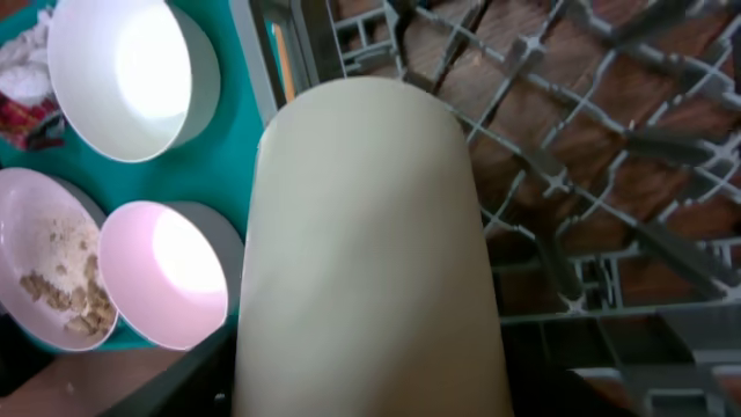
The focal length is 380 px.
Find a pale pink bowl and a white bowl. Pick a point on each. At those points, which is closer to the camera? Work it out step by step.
Pale pink bowl: at (170, 250), depth ~ 32.9 cm
White bowl: at (132, 57), depth ~ 28.2 cm
Depths: 28.2 < 32.9
Answer: white bowl
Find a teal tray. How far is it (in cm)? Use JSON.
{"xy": [202, 173], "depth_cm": 30.3}
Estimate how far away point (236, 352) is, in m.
0.08
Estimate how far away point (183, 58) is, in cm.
27.6
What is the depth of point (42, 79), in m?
0.29
